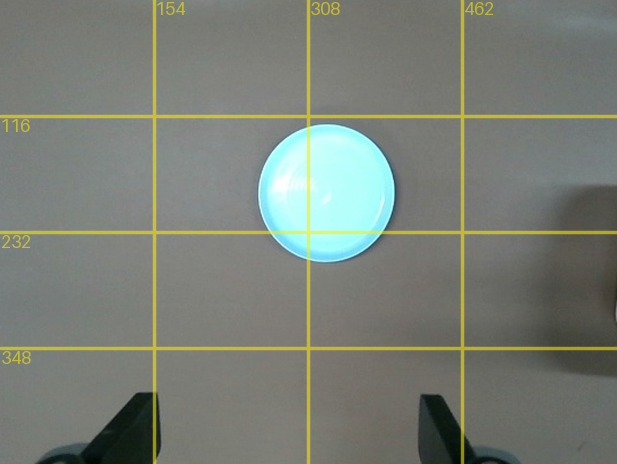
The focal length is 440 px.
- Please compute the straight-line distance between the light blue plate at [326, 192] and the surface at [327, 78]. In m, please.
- I get 0.157m.
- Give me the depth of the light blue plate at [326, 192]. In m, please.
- Maybe 0.616m.
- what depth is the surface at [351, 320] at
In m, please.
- The surface at [351, 320] sits about 0.623m away.
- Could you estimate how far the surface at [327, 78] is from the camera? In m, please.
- Roughly 0.619m from the viewpoint.
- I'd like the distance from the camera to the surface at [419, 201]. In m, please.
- Approximately 0.609m.
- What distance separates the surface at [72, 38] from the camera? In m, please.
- Close to 0.659m.
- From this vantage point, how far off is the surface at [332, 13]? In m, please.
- About 0.615m from the camera.
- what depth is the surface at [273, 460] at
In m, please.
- 0.641m.
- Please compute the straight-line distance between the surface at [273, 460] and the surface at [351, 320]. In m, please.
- They're about 0.242m apart.
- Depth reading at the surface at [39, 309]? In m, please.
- The surface at [39, 309] sits about 0.677m away.
